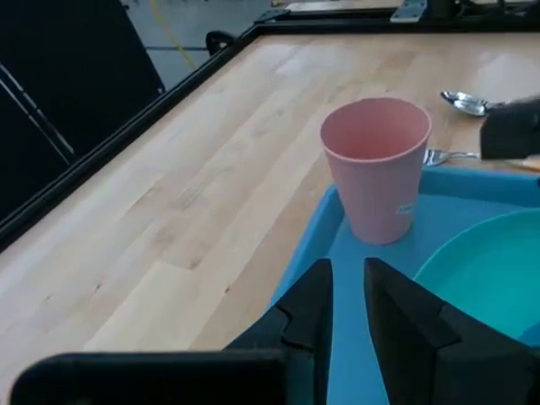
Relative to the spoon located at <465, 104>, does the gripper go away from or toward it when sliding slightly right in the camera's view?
Toward.
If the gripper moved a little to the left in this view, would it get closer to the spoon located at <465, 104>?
No.
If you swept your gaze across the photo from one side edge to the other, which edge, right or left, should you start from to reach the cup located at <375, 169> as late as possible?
Left.
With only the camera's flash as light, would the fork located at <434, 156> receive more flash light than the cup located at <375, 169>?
No.
